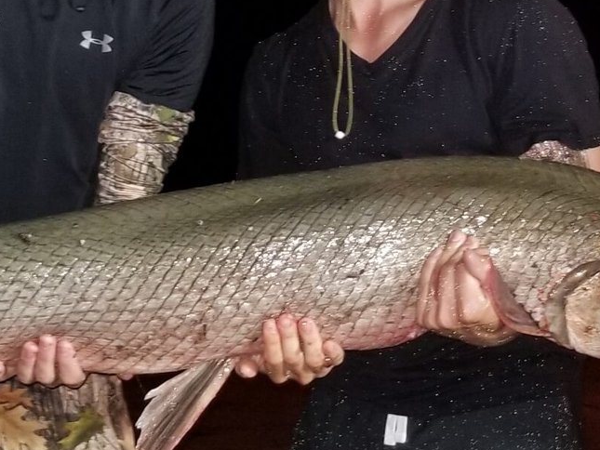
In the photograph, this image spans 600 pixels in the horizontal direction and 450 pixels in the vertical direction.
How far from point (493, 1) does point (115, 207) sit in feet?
3.86

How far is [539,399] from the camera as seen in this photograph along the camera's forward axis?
124 inches

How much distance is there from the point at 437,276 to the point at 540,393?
430 mm

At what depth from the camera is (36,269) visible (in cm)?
322

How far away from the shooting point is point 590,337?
2.95 meters

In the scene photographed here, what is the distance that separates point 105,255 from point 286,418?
9077mm

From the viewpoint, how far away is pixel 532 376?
3.19m

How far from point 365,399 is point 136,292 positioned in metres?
0.66

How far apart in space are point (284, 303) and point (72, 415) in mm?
697

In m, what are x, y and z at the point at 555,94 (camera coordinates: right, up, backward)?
(0.68, 0.35, -3.21)

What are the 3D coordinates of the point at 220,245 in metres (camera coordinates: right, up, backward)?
(-0.21, -0.05, -3.19)

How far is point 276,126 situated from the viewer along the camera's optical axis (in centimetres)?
358

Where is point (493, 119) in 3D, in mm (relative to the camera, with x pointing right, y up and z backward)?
(534, 292, -3347)

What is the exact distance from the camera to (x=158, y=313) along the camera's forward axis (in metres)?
3.19

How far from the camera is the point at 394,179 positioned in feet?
10.3

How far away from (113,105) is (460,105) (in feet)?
3.46

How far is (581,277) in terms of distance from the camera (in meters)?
2.95

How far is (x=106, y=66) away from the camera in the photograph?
3.52 metres
